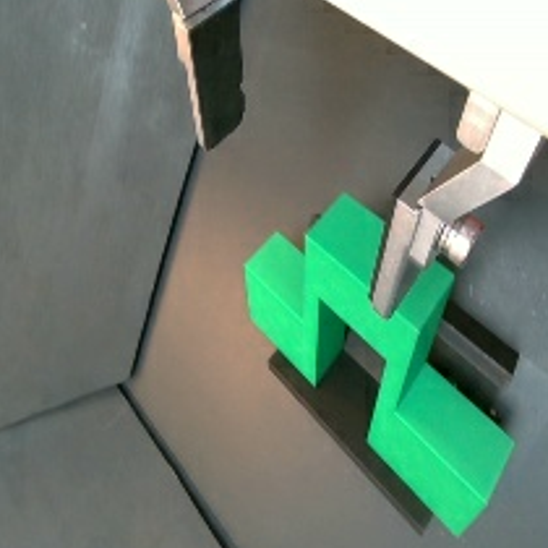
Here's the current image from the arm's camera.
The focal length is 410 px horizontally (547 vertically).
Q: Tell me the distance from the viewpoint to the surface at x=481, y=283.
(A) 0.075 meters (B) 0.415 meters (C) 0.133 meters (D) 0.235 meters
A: D
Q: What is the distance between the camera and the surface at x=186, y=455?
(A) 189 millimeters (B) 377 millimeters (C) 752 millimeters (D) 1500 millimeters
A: B
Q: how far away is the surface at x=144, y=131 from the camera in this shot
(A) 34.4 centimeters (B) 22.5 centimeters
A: A
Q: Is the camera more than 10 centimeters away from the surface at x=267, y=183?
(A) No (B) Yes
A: B
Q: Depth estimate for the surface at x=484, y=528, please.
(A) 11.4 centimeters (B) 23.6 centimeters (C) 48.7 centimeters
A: B
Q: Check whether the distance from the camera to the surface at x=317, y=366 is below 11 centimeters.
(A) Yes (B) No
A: B
